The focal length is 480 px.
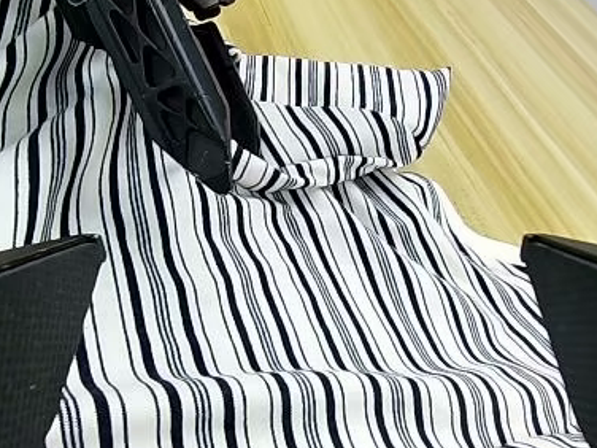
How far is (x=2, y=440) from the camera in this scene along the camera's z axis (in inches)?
2.81

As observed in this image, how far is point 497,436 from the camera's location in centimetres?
19.5

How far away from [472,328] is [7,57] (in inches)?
10.18

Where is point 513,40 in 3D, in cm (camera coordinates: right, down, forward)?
(27.4, -23.3, 60.0)

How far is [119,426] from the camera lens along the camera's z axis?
5.91 inches

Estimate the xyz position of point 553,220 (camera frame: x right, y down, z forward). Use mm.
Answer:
(188, -3, 348)

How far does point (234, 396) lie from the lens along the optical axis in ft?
0.547

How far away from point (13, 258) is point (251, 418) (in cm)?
11.1

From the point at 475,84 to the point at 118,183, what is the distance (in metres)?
0.367

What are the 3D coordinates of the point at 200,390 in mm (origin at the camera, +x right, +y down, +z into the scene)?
(-33, 56, 164)

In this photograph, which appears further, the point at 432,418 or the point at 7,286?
the point at 432,418

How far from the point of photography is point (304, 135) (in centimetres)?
28.0

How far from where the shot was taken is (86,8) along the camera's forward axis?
175 millimetres

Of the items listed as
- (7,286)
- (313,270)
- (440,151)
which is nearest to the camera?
(7,286)

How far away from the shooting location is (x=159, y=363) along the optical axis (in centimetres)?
16.8

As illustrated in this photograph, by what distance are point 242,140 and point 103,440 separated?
141mm

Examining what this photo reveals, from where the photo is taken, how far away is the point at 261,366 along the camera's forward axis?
182mm

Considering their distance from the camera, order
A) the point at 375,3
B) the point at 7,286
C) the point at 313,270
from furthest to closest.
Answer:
1. the point at 375,3
2. the point at 313,270
3. the point at 7,286

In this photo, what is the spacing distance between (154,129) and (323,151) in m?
0.121

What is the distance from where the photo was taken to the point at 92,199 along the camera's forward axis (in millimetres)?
200

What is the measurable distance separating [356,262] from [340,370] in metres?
0.062

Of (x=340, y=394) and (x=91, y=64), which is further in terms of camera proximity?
(x=91, y=64)

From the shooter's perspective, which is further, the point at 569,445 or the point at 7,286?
the point at 569,445
